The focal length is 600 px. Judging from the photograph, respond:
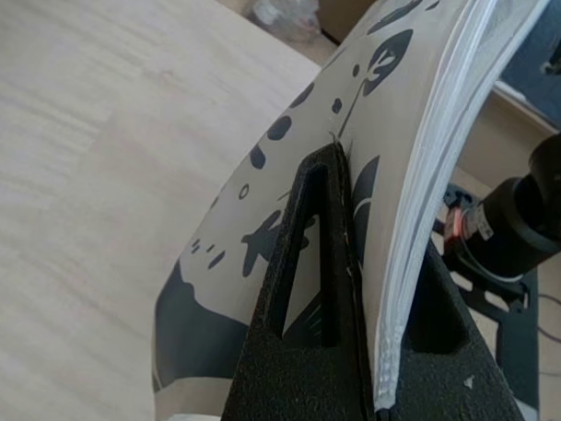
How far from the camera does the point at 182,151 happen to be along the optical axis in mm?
312

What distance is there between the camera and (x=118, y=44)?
326 millimetres

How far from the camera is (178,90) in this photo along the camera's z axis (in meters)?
0.33

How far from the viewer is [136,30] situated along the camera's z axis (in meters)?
0.34

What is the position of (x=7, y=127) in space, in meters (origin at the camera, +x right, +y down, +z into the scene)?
(-0.123, -0.038, 0.272)

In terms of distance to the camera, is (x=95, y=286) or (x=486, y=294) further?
(x=486, y=294)

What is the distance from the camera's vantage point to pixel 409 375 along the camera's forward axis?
0.08 metres

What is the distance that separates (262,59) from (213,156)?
0.295 ft

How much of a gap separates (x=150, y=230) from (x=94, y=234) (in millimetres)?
26

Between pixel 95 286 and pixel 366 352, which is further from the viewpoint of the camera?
pixel 95 286

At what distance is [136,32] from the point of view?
0.34 meters

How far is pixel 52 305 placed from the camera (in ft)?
0.80

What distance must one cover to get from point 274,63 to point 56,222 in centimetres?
18.0

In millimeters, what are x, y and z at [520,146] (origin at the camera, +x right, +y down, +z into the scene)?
(622, -165, 1521)

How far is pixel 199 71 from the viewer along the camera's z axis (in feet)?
1.13

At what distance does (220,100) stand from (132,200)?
0.09 m

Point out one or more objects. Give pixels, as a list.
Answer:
- bag (421, 86)
